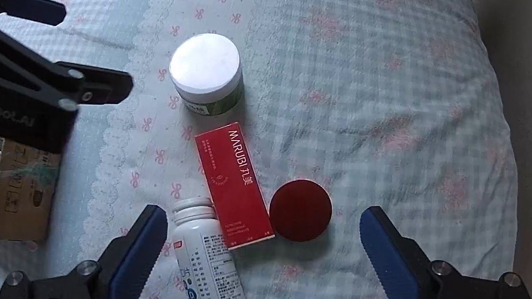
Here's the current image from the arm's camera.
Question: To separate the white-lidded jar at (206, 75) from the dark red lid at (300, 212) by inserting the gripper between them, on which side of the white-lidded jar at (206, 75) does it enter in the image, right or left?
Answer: Right

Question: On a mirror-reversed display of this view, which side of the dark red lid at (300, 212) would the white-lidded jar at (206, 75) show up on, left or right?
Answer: Right

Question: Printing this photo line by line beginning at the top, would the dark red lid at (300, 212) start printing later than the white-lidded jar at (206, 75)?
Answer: Yes

